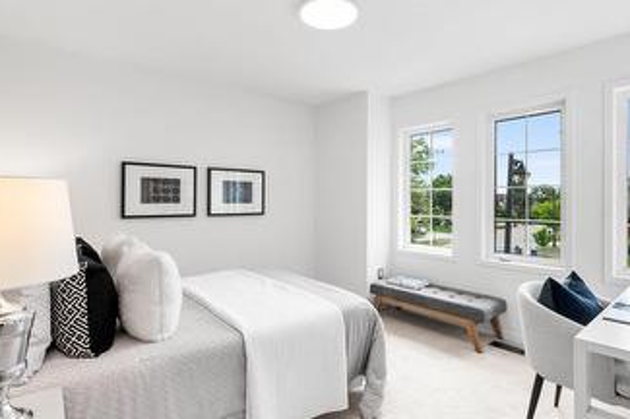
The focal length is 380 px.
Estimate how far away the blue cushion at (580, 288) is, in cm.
220.6
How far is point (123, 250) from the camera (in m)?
2.188
